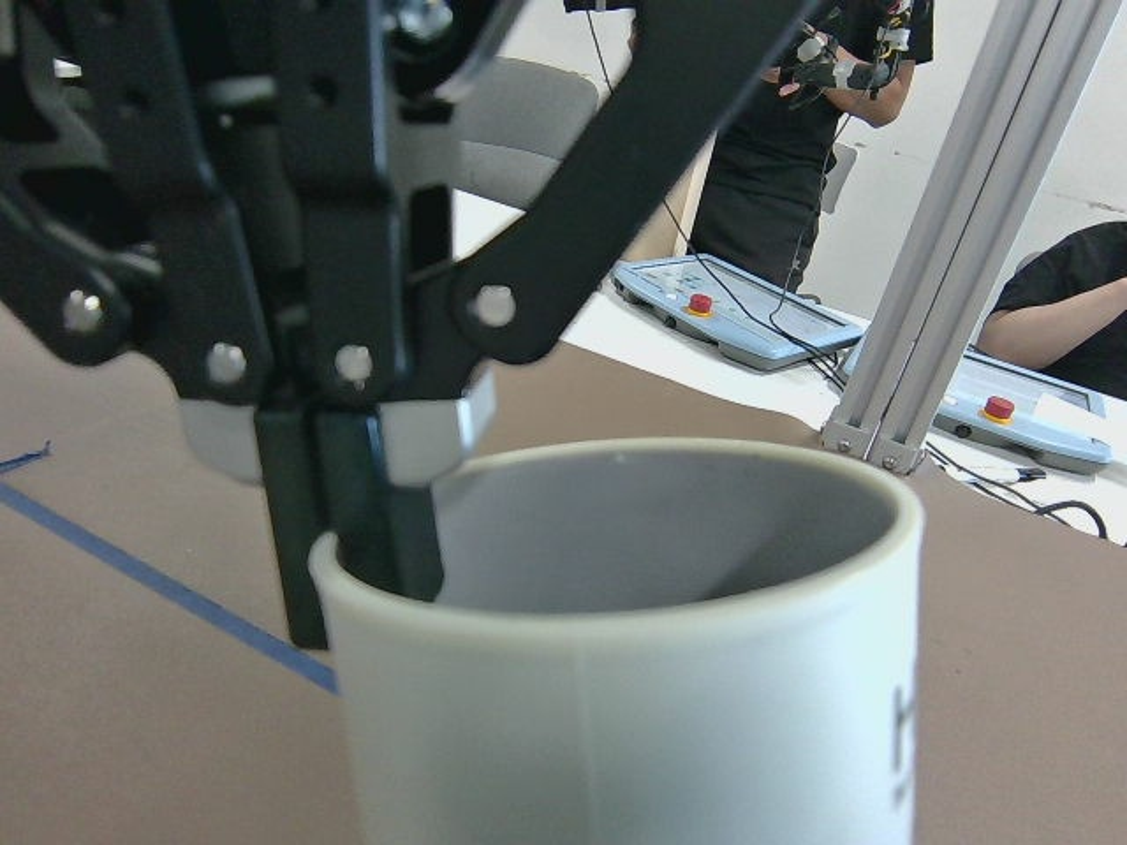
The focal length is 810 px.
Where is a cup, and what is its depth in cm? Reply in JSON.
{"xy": [662, 650], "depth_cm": 7.8}
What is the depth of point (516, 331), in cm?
10.5
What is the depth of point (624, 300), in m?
1.113
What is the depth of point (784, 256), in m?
1.502
